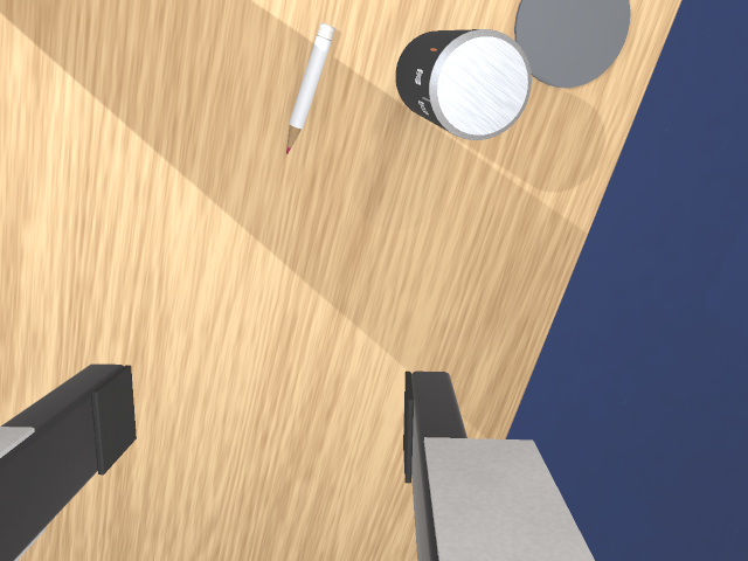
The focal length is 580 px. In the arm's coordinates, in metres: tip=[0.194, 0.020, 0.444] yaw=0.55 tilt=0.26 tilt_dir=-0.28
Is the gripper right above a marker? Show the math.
Marker: pixel (310, 82)
Going straight down, the gripper lands at: (274, 146)
Offset right in the picture: about 0.029 m
Offset up in the picture: about 0.050 m
Picture right, in the arm's axes = (cos(yaw), sin(yaw)) = (cos(0.55), sin(0.55)) = (0.853, 0.523)
Picture up, in the arm's axes = (-sin(yaw), cos(yaw)) = (-0.523, 0.853)
Move = offset right * picture right + offset up * picture up = 0.029 * (0.853, 0.523) + 0.050 * (-0.523, 0.853) = (-0.001, 0.058) m
New position = tip + move = (0.194, 0.020) + (-0.001, 0.058) = (0.193, 0.078) m
Distance to move = sqrt((-0.001)^2 + 0.058^2) = 0.058 m
Lined up (within 0.02 m)? 0.058 >= 0.02, so no
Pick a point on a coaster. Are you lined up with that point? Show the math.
Coaster: pixel (570, 37)
Going straight down, the gripper lands at: (274, 146)
Offset right in the picture: about 0.241 m
Offset up in the picture: about 0.083 m
Picture right, in the arm's axes = (cos(yaw), sin(yaw)) = (cos(0.55), sin(0.55)) = (0.853, 0.523)
Picture up, in the arm's axes = (-sin(yaw), cos(yaw)) = (-0.523, 0.853)
Move = offset right * picture right + offset up * picture up = 0.241 * (0.853, 0.523) + 0.083 * (-0.523, 0.853) = (0.162, 0.197) m
New position = tip + move = (0.194, 0.020) + (0.162, 0.197) = (0.356, 0.217) m
Distance to move = sqrt(0.162^2 + 0.197^2) = 0.255 m
Lined up (within 0.02 m)? 0.255 >= 0.02, so no
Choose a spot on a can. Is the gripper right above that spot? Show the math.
Can: pixel (465, 81)
Going straight down, the gripper lands at: (274, 146)
Offset right in the picture: about 0.119 m
Offset up in the picture: about 0.058 m
Picture right, in the arm's axes = (cos(yaw), sin(yaw)) = (cos(0.55), sin(0.55)) = (0.853, 0.523)
Picture up, in the arm's axes = (-sin(yaw), cos(yaw)) = (-0.523, 0.853)
Move = offset right * picture right + offset up * picture up = 0.119 * (0.853, 0.523) + 0.058 * (-0.523, 0.853) = (0.071, 0.112) m
New position = tip + move = (0.194, 0.020) + (0.071, 0.112) = (0.265, 0.132) m
Distance to move = sqrt(0.071^2 + 0.112^2) = 0.133 m
Lined up (within 0.02 m)? 0.133 >= 0.02, so no
